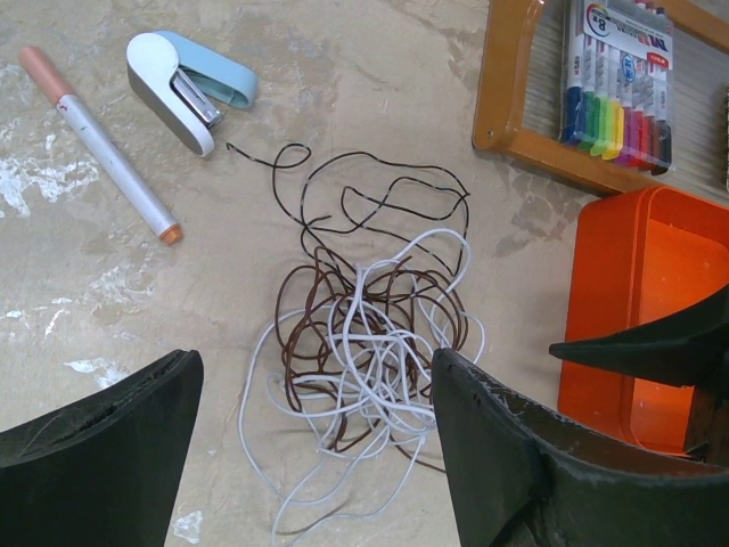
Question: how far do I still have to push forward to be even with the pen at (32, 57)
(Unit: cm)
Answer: Estimated 17.5cm.

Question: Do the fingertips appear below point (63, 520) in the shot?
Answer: No.

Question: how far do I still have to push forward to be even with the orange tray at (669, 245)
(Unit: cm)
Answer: Estimated 22.1cm.

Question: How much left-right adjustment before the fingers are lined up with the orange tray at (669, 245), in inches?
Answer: It's 11.5in to the right.

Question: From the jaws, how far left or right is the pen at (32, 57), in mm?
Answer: From here, 153mm to the left.

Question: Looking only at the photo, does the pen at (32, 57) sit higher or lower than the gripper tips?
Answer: The pen at (32, 57) is higher in the photo.

